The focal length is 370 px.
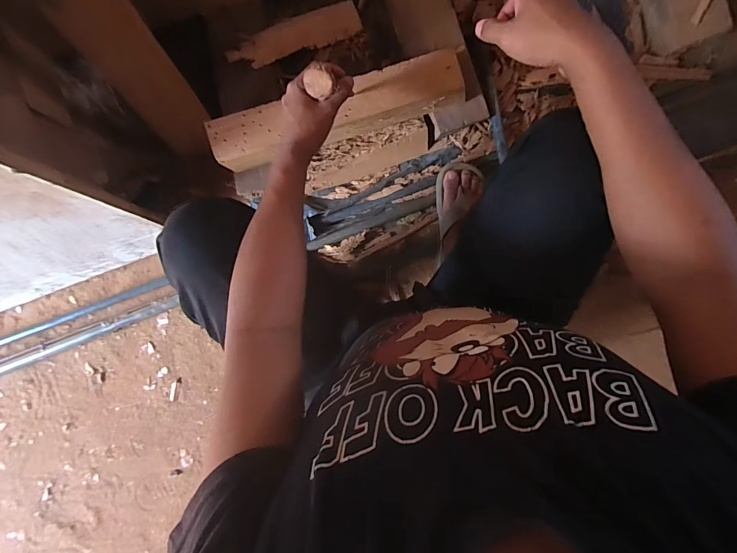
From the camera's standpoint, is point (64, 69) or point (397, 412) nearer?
point (397, 412)

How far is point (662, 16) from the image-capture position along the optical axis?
30.08 inches

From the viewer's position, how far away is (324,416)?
0.885 feet

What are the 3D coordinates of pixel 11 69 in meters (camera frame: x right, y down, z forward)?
(-0.591, -0.342, 0.612)

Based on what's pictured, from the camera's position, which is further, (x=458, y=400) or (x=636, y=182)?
(x=636, y=182)

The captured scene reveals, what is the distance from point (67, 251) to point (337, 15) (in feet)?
2.428

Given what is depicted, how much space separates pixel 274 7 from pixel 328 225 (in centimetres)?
47.6

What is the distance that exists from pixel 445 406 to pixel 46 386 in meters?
1.076

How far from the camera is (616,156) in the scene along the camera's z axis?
13.60 inches

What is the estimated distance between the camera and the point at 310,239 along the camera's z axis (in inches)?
33.06

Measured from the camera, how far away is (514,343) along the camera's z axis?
0.948 feet

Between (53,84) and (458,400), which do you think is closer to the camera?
(458,400)

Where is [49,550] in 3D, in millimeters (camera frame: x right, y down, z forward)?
(-783, 673, 907)

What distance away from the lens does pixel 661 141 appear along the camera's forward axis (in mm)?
323

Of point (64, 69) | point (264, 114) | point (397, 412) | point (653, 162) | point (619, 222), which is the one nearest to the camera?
point (397, 412)

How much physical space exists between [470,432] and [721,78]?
3.610 feet

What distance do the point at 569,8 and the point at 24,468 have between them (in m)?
1.376

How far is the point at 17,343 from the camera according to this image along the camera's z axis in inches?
35.32

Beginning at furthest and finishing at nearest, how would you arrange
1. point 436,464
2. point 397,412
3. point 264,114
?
1. point 264,114
2. point 397,412
3. point 436,464

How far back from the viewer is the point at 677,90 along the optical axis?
81.7 cm

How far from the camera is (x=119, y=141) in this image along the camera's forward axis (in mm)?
834

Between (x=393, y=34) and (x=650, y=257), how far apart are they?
2.373ft

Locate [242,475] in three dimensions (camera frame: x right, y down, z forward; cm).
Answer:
(-8.5, 13.4, 25.0)
